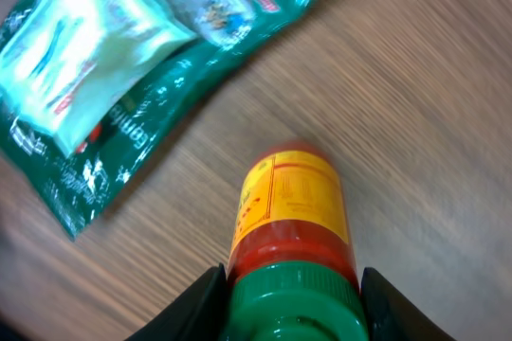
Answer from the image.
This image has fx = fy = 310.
the packet at (78, 183) left-right relation to gripper: Left.
fingertip-to-green lid distance: 2 centimeters.
the packet at (78, 183) distance along gripper axis: 13 centimeters.
